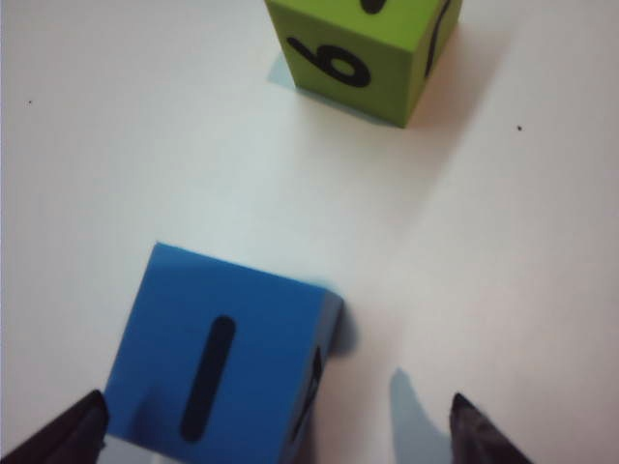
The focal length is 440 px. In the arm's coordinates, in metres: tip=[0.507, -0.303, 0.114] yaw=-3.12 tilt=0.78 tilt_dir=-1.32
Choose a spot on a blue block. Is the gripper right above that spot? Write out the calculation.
Blue block: at (214, 381)
Where the gripper would land: (291, 401)
Offset right in the image ≈ -0.019 m
Offset up in the image ≈ 0.004 m
Image right, in the arm's axes = (cos(yaw), sin(yaw)) = (cos(-3.12), sin(-3.12)) = (-1.000, -0.022)
Image up, in the arm's axes = (-sin(yaw), cos(yaw)) = (0.022, -1.000)
Move = offset right × image right + offset up × image up = -0.019 × (-1.000, -0.022) + 0.004 × (0.022, -1.000) = (0.019, -0.004) m
New position = tip + move = (0.507, -0.303) + (0.019, -0.004) = (0.526, -0.307) m
Distance to move = √(0.019² + (-0.004)²) = 0.019 m
Lined up (within 0.02 m)? 0.019 < 0.02, so yes
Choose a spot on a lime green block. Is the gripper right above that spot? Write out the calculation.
Lime green block: at (366, 53)
Where the gripper would land: (291, 401)
Offset right in the image ≈ 0.019 m
Offset up in the image ≈ 0.100 m
Image right, in the arm's axes = (cos(yaw), sin(yaw)) = (cos(-3.12), sin(-3.12)) = (-1.000, -0.022)
Image up, in the arm's axes = (-sin(yaw), cos(yaw)) = (0.022, -1.000)
Move = offset right × image right + offset up × image up = 0.019 × (-1.000, -0.022) + 0.100 × (0.022, -1.000) = (-0.017, -0.100) m
New position = tip + move = (0.507, -0.303) + (-0.017, -0.100) = (0.490, -0.403) m
Distance to move = √((-0.017)² + (-0.100)²) = 0.101 m
Lined up (within 0.02 m)? 0.101 ≥ 0.02, so no
